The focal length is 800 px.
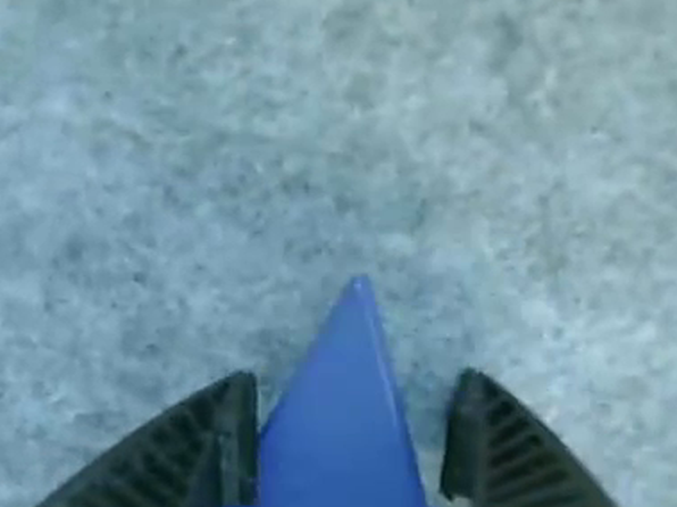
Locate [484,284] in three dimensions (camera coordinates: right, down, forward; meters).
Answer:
(0.022, 0.005, 0.123)

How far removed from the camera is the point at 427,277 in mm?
124

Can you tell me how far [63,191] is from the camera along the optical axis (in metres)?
0.130

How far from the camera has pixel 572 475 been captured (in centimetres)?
9.9

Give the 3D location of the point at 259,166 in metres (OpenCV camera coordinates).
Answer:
(-0.013, -0.014, 0.128)

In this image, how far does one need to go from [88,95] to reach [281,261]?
0.042 m

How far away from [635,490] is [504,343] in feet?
0.091

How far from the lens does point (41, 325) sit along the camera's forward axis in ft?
0.425

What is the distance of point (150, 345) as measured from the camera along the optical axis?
128 millimetres

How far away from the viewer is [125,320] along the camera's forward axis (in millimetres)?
128

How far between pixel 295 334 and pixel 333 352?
0.50 inches

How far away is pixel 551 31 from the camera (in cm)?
12.4

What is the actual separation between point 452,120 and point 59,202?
2.54 inches

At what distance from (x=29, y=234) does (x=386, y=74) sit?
63 mm

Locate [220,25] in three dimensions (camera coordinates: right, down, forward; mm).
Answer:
(-19, -37, 130)

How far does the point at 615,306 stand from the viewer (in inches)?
4.76

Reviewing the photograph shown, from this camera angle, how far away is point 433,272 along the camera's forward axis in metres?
0.124
